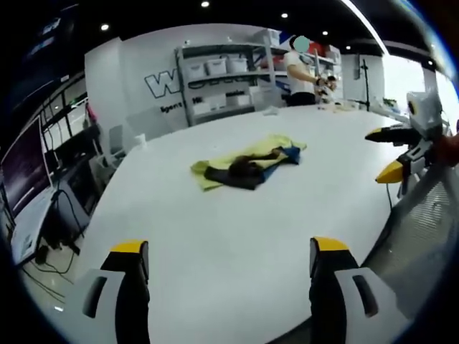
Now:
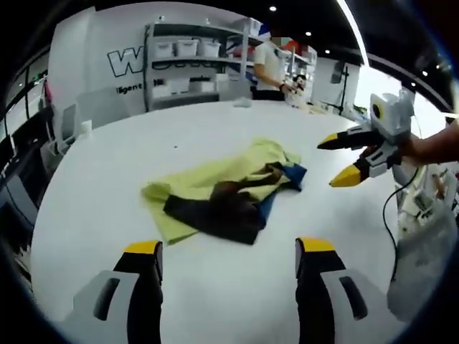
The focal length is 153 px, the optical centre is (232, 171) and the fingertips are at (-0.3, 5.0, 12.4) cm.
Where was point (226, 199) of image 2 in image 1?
[240, 165]
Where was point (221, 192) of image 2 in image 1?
[237, 161]
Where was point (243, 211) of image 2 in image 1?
[249, 171]
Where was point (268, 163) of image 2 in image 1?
[274, 148]
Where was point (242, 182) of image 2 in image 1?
[251, 156]
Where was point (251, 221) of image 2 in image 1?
[253, 176]
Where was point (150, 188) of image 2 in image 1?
[196, 165]
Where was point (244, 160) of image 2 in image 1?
[257, 146]
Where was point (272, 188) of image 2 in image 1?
[273, 162]
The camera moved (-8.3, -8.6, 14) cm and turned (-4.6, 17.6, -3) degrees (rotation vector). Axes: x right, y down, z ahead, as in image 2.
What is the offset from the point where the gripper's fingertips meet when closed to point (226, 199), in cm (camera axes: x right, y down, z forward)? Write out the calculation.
Match in image 1: (240, 165)
Lens distortion: small
With the camera's turn undone = (240, 165) rotated by (4.6, -17.6, 3) degrees = (193, 151)
Disparity in y = 151 − 199 = -48 px
Pixels from centre = 151 − 171 = -20 px
Depth = (focal length × move down − pixels from centre × move ahead) ÷ disparity = (153 × (-8.6) − (-20) × 14) ÷ (-48) = (-1315.8 − (-280)) ÷ (-48) = -1035.8 ÷ (-48) = 21.6 cm
Right of the camera = (x − centre x) × depth ÷ focal length = (226 − 232) × 21.6 ÷ 153 = -0.8 cm
Down from the camera = (y − centre y) × depth ÷ focal length = (199 − 171) × 21.6 ÷ 153 = 4.0 cm
Offset = (right, down, depth) − fingertips = (-0.8, 4.0, 21.6) − (-0.3, 5.0, 12.4) = (-0.5, -1.0, 9.2) cm
Between the fingers? no
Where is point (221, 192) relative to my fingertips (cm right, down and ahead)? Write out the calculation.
Match in image 1: (237, 161)
Lens distortion: small
With the camera's turn undone = (237, 161) rotated by (4.6, -17.6, 3) degrees = (190, 147)
Disparity in y = 147 − 192 = -45 px
Pixels from centre = 147 − 171 = -24 px
Depth = (focal length × move down − pixels from centre × move ahead) ÷ disparity = (153 × (-8.6) − (-24) × 14) ÷ (-45) = (-1315.8 − (-336)) ÷ (-45) = -979.8 ÷ (-45) = 21.8 cm
Right of the camera = (x − centre x) × depth ÷ focal length = (221 − 232) × 21.8 ÷ 153 = -1.6 cm
Down from the camera = (y − centre y) × depth ÷ focal length = (192 − 171) × 21.8 ÷ 153 = 3.0 cm
Offset = (right, down, depth) − fingertips = (-1.6, 3.0, 21.8) − (-0.3, 5.0, 12.4) = (-1.3, -2.0, 9.4) cm
Between the fingers? no
